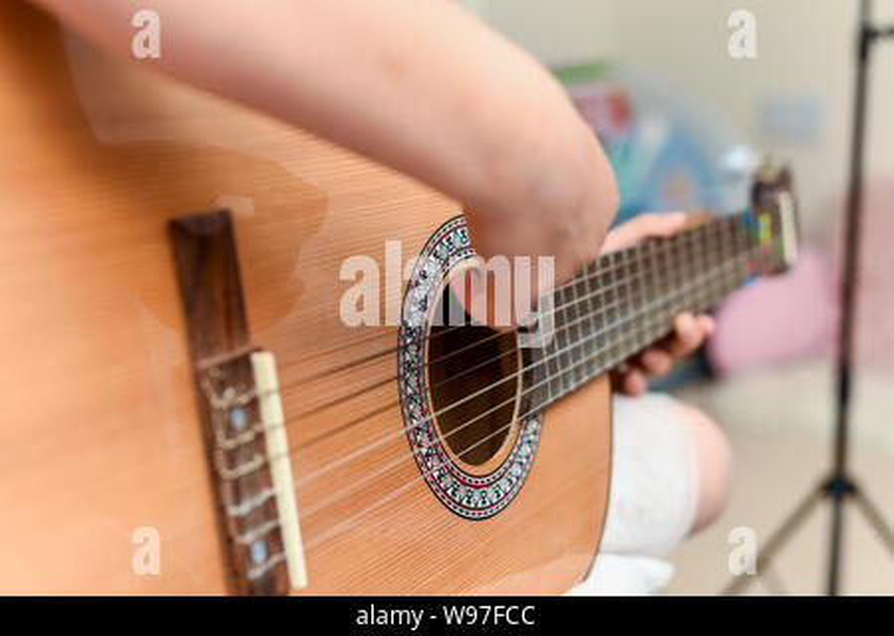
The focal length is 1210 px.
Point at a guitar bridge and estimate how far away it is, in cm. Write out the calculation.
Pixel: (239, 414)
Opposite edges: (199, 215), (275, 593)
Apparent span = √((275 - 199)² + (593 - 215)²) = 386 px
Real span ≈ 18.8 cm
Depth = focal length × real span / apparent span = 1210 × 18.8 / 386 = 58.9 cm
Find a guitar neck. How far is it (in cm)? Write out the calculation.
Pixel: (644, 299)
Opposite edges: (529, 378), (777, 223)
Apparent span = √((777 - 529)² + (378 - 223)²) = 292 px
Real span ≈ 20.5 cm
Depth = focal length × real span / apparent span = 1210 × 20.5 / 292 = 84.9 cm
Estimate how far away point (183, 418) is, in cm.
57.8
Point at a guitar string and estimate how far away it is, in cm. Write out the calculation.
Pixel: (461, 398)
Opposite edges: (255, 466), (744, 255)
Apparent span = √((744 - 255)² + (466 - 255)²) = 533 px
Real span ≈ 31.1 cm
Depth = focal length × real span / apparent span = 1210 × 31.1 / 533 = 70.6 cm
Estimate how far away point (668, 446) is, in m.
0.878
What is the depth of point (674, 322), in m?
0.908
